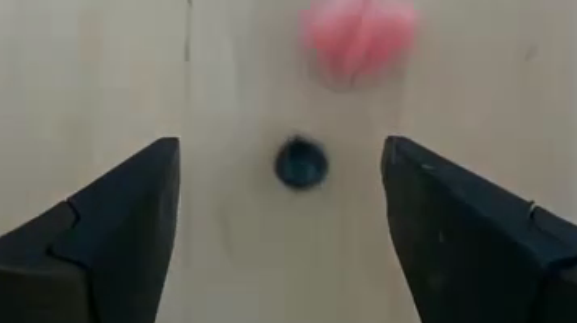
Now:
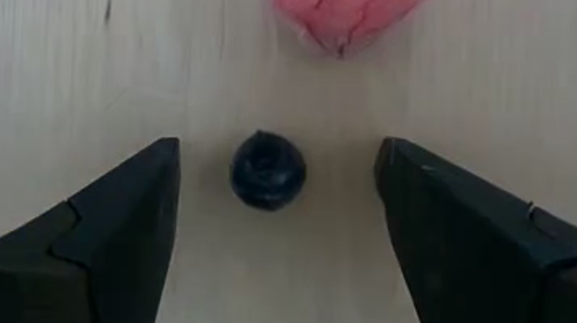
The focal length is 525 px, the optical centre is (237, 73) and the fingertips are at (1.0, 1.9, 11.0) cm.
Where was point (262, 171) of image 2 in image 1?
[297, 162]
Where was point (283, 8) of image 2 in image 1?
[314, 51]
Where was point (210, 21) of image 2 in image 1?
[261, 59]
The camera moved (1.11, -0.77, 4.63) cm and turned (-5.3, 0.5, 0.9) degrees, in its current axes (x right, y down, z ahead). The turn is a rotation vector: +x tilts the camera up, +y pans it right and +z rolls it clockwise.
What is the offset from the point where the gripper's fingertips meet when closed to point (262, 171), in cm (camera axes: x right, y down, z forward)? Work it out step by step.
Match in image 1: (297, 162)
Lens distortion: small
Corrected for the turn = (297, 162) rotated by (5.3, -0.5, -0.9) degrees = (293, 112)
Disparity in y = 112 − 171 = -59 px
Pixels from centre = 112 − 73 = 39 px
Depth = (focal length × move down − pixels from centre × move ahead) ÷ disparity = (525 × (-0.77) − 39 × 4.63) ÷ (-59) = (-404.25 − 180.57) ÷ (-59) = -584.82 ÷ (-59) = 9.9 cm
Right of the camera = (x − centre x) × depth ÷ focal length = (262 − 237) × 9.9 ÷ 525 = 0.5 cm
Down from the camera = (y − centre y) × depth ÷ focal length = (171 − 73) × 9.9 ÷ 525 = 1.8 cm
From the fingertips = (right, down, depth) − fingertips = (0.5, 1.8, 9.9) − (1.0, 1.9, 11.0) = (-0.5, -0.1, -1.1) cm
Between the fingers? yes
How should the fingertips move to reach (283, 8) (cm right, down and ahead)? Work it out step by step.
Match in image 1: (314, 51)
Lens distortion: small
Corrected for the turn = (314, 51) rotated by (5.3, -0.5, -0.9) degrees = (309, 1)
Disparity in x = 309 − 283 = 26 px
Pixels from centre = 309 − 237 = 72 px
Depth = (focal length × move right − pixels from centre × move ahead) ÷ disparity = (525 × 1.11 − 72 × 4.63) ÷ 26 = (582.75 − 333.36) ÷ 26 = 249.39 ÷ 26 = 9.6 cm
Right of the camera = (x − centre x) × depth ÷ focal length = (283 − 237) × 9.6 ÷ 525 = 0.8 cm
Down from the camera = (y − centre y) × depth ÷ focal length = (8 − 73) × 9.6 ÷ 525 = -1.2 cm
From the fingertips = (right, down, depth) − fingertips = (0.8, -1.2, 9.6) − (1.0, 1.9, 11.0) = (-0.2, -3.1, -1.4) cm
Between the fingers? no
